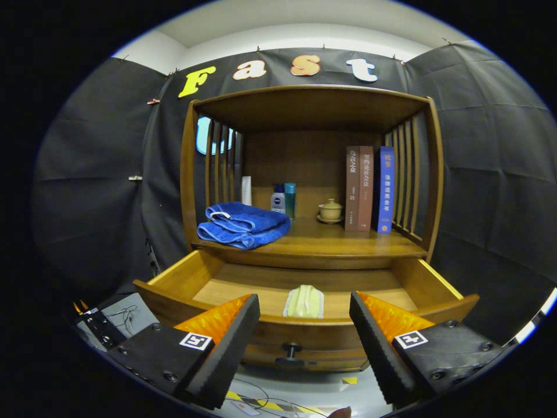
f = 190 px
The countertop near 337,241 sits 42 centimeters from the camera.
The straight-line distance between the pale green packet near 304,302 and the lidded cup near 330,210 is 35 centimeters.
Looking through the camera, the folded blue towel near 243,224 is about 42 centimeters away.
